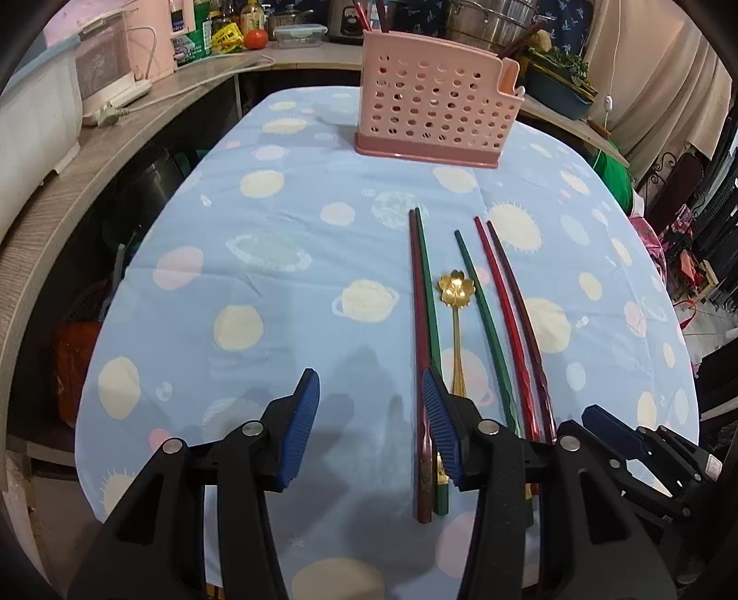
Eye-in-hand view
Where along the depth axis is the surface at (258, 143), counting from the camera? No need to be exact. -> Roughly 12 inches
Is the surface at (137, 220) farther from the camera than the pink utensil holder @ (436, 109), or is it the other way around? -> The surface at (137, 220)
In the actual world, the surface at (507, 218) is how far from the pink utensil holder @ (436, 109)? No need to be exact. -> Roughly 5 inches
hey which is further back, the surface at (510, 437) or the surface at (348, 262) -> The surface at (348, 262)
Please report the distance between the lens and the surface at (507, 218). No need to be exact. -> Roughly 10 inches
